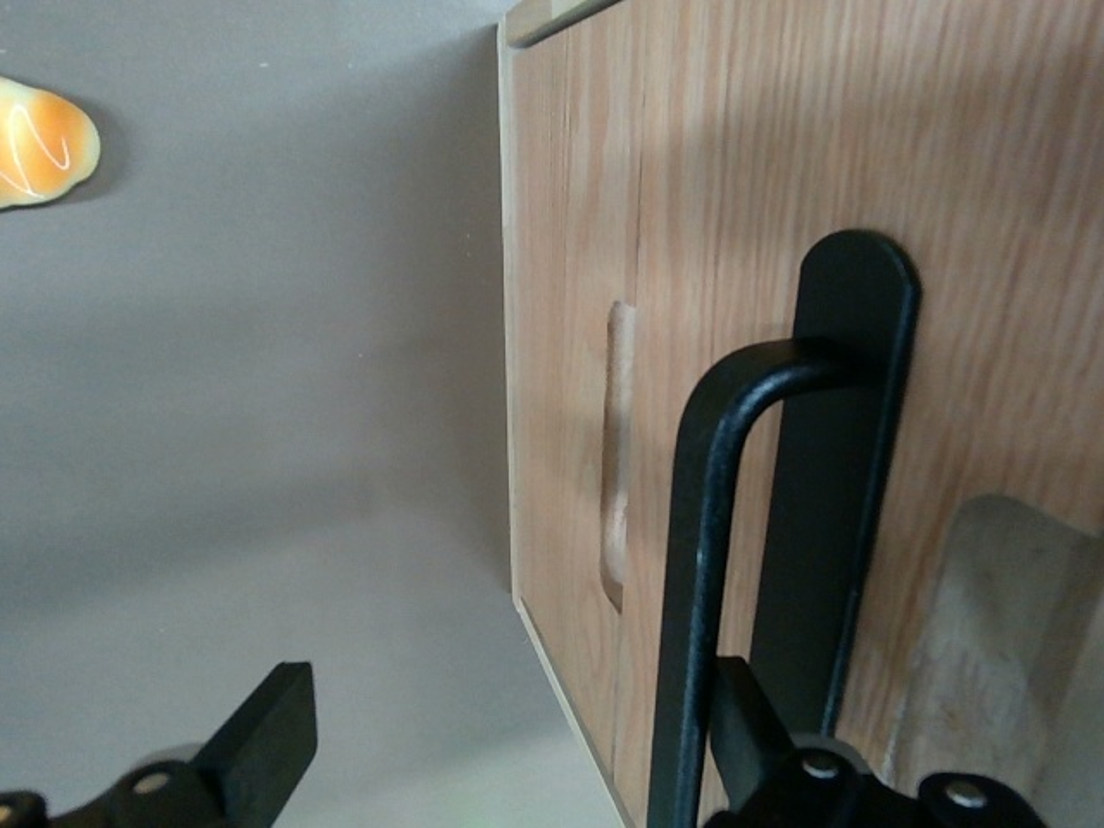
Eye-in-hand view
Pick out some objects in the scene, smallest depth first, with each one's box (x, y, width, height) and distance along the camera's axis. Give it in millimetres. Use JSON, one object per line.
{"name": "black door handle", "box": [649, 231, 270, 597], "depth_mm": 126}
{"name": "wooden cabinet", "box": [502, 0, 602, 825], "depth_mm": 187}
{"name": "orange bread", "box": [0, 78, 100, 131], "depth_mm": 261}

